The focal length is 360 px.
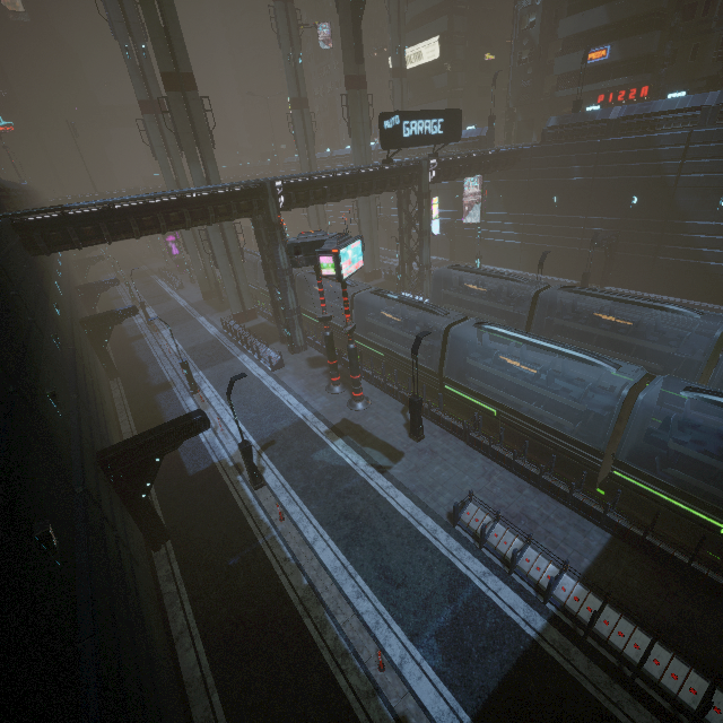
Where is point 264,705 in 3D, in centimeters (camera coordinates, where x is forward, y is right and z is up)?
(987, -264, -939)

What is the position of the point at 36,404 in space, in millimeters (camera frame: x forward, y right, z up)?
(9477, -8514, -1140)

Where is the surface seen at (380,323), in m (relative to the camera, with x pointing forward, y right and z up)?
(22.83, 1.18, 2.39)

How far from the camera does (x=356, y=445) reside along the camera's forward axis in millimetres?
18406

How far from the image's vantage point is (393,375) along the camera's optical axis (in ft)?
72.3

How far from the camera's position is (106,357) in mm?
26781

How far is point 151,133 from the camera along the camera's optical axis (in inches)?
1337

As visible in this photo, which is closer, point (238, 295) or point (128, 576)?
point (128, 576)

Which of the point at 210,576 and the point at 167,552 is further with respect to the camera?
the point at 167,552

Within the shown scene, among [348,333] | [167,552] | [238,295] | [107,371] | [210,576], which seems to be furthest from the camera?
[238,295]

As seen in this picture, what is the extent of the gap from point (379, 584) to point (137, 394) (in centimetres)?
2128

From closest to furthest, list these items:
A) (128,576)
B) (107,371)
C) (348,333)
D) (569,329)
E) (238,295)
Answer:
(128,576) < (348,333) < (569,329) < (107,371) < (238,295)

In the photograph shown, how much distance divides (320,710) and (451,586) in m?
5.06

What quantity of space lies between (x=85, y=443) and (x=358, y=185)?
880 inches

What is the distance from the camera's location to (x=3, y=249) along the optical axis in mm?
12734

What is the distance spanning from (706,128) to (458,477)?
3052cm

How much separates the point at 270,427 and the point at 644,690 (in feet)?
56.8

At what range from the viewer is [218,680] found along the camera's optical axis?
10461mm

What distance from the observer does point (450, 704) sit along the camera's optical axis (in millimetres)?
9500

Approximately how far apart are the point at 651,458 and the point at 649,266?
23878 mm

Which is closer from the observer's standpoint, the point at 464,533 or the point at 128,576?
the point at 128,576

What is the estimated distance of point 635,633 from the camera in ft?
32.4

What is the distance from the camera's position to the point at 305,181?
23.1 metres
